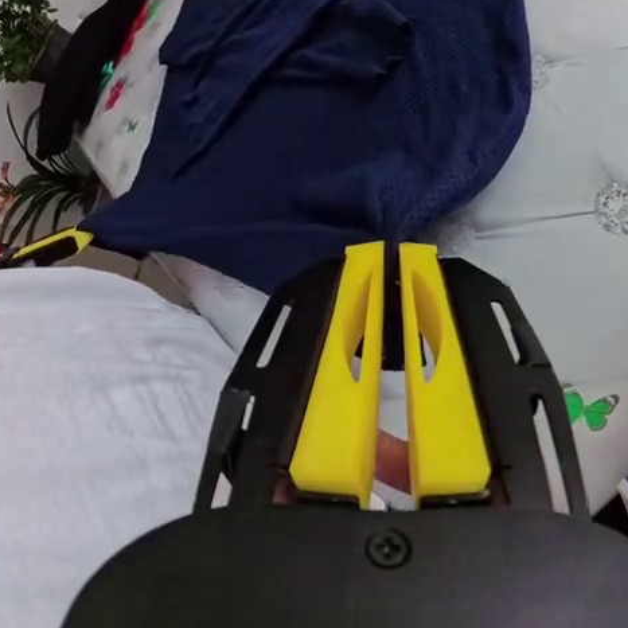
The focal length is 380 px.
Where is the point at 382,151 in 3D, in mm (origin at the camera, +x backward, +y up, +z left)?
(-296, 138, -56)

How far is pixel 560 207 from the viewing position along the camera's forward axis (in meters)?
0.216

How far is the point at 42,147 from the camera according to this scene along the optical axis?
0.812 metres

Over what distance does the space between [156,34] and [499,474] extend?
37.09 inches

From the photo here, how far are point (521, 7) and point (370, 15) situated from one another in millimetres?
155

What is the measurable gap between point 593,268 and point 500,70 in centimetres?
16.8

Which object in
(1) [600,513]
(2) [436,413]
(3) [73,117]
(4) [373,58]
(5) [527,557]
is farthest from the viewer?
(3) [73,117]

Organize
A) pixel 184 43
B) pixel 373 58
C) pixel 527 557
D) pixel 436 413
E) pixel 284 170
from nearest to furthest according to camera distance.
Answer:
pixel 527 557 < pixel 436 413 < pixel 373 58 < pixel 284 170 < pixel 184 43

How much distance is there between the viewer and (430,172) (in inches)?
10.41

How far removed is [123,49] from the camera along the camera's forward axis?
2.521ft

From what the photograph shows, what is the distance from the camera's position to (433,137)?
26.6 centimetres

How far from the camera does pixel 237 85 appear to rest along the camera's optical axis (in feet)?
1.399

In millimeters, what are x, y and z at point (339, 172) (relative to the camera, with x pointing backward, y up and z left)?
(-321, 126, -21)

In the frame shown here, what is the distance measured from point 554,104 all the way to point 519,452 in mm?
270

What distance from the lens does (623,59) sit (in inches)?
6.72

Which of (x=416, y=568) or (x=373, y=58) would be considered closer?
(x=416, y=568)

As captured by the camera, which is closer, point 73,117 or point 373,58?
point 373,58

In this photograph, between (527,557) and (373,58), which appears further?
(373,58)

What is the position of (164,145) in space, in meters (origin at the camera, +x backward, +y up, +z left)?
(-0.538, 0.254, 0.244)

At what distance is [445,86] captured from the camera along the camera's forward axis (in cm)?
25.7

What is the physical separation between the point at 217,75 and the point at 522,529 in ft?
1.875

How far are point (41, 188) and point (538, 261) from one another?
1847 mm

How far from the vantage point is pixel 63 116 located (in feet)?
2.563
